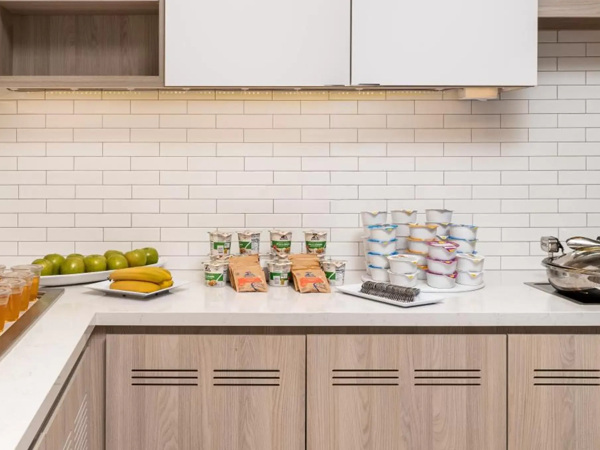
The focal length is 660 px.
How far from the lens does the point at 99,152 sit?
2.87m

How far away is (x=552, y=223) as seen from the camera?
3124 millimetres

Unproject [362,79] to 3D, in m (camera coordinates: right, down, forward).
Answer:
(0.24, -0.56, 2.57)

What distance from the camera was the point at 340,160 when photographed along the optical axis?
301 centimetres

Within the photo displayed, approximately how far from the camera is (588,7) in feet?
9.10

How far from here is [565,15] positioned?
2750 mm

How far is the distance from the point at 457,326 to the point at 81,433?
51.1 inches

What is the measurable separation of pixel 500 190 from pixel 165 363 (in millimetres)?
1717

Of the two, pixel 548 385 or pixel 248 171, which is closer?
pixel 548 385

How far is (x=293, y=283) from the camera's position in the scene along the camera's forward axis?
8.89 feet

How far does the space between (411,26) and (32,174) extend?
1725 mm

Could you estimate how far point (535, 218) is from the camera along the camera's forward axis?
312 centimetres

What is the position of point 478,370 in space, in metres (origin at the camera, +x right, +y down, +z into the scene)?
(0.61, 0.50, 2.39)

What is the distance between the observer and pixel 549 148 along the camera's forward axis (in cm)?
310

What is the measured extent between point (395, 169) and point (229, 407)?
1.33 meters

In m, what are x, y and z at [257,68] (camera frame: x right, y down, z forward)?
(-0.17, -0.60, 2.51)

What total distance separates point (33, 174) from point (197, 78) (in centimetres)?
94

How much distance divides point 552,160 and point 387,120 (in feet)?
2.49

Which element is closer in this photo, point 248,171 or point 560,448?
point 560,448

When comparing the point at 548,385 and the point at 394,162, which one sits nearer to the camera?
the point at 548,385

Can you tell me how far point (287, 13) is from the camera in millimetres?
2501
